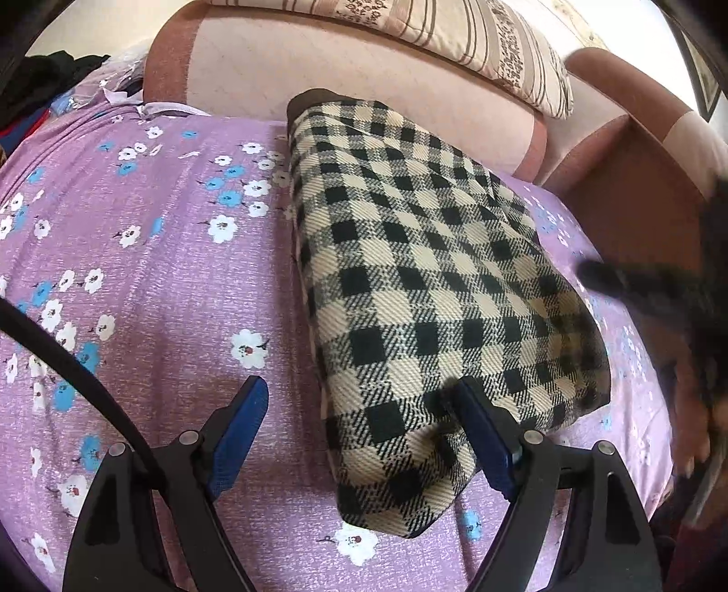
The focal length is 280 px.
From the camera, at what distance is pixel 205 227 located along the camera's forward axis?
0.176 m

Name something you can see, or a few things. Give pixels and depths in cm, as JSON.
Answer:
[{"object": "sofa backrest", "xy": [364, 73], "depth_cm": 30.3}, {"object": "folded checked garment", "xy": [428, 292], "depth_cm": 12.3}, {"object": "purple floral sheet", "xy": [150, 283], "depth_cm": 13.9}]

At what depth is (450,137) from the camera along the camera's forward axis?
1.343 feet

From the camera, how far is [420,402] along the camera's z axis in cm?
10.1

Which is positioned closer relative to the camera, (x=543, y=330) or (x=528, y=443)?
(x=528, y=443)

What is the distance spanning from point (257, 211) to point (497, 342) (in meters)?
0.190

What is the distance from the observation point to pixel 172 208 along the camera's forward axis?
0.174 meters

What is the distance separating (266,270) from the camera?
174 mm

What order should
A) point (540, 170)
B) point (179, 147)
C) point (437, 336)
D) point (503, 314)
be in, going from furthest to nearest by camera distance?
point (540, 170) → point (179, 147) → point (503, 314) → point (437, 336)

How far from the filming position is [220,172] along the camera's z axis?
0.698 ft

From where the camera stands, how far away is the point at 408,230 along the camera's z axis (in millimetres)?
146

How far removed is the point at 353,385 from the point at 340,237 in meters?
0.067

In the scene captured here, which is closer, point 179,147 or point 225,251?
point 225,251

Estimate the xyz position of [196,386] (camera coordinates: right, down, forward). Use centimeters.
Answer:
(-8.5, 4.2, 12.1)

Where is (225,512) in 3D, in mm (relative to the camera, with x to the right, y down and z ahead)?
(-64, 98, 93)

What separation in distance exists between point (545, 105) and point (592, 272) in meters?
0.350

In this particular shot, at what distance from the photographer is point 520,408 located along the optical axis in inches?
4.71

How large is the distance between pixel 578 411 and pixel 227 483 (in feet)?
0.634
